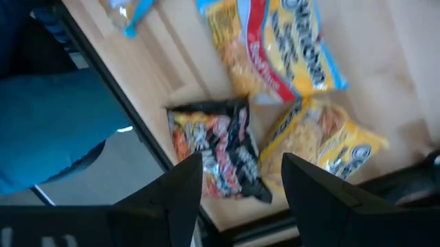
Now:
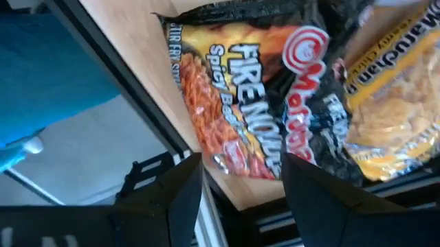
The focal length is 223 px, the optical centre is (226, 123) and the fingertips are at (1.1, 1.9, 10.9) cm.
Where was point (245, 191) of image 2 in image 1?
[222, 214]
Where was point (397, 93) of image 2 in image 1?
[285, 146]
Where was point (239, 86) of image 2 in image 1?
[197, 142]
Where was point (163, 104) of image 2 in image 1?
[167, 151]
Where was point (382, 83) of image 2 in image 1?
[280, 141]
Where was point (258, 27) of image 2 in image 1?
[206, 114]
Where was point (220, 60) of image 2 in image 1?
[189, 129]
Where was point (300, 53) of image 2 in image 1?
[219, 127]
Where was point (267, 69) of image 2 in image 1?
[207, 135]
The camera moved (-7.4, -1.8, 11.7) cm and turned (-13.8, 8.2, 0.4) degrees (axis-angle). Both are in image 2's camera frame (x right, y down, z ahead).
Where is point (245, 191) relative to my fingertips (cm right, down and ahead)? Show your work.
Same point in image 1: (222, 214)
Lens distortion: small
Corrected for the turn = (222, 214) rotated by (13.8, -8.2, -0.4) degrees = (191, 157)
Shift in x = 191 − 245 = -54 px
Pixels from centre = 191 − 226 = -35 px
Depth = (focal length × move right − pixels from centre × move ahead) ÷ shift = (223 × (-7.4) − (-35) × 11.7) ÷ (-54) = (-1650.2 − (-409.5)) ÷ (-54) = -1240.7 ÷ (-54) = 23.0 cm
Right of the camera = (x − centre x) × depth ÷ focal length = (245 − 226) × 23.0 ÷ 223 = 2.0 cm
Down from the camera = (y − centre y) × depth ÷ focal length = (191 − 123) × 23.0 ÷ 223 = 7.0 cm
Offset = (right, down, depth) − fingertips = (2.0, 7.0, 23.0) − (1.1, 1.9, 10.9) = (0.9, 5.1, 12.1) cm
If I closed now, would that point be between the fingertips? no
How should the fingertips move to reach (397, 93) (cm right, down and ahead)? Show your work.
Same point in image 1: (285, 146)
Lens distortion: small
Corrected for the turn = (285, 146) rotated by (13.8, -8.2, -0.4) degrees = (252, 92)
Shift in x = 252 − 397 = -145 px
Pixels from centre = 252 − 226 = 26 px
Depth = (focal length × move right − pixels from centre × move ahead) ÷ shift = (223 × (-7.4) − 26 × 11.7) ÷ (-145) = (-1650.2 − 304.2) ÷ (-145) = -1954.4 ÷ (-145) = 13.5 cm
Right of the camera ≈ 10.5 cm
Down from the camera ≈ -1.9 cm
Offset = (right, down, depth) − fingertips = (10.5, -1.9, 13.5) − (1.1, 1.9, 10.9) = (9.4, -3.8, 2.6) cm
If I closed now, would that point be between the fingertips? no
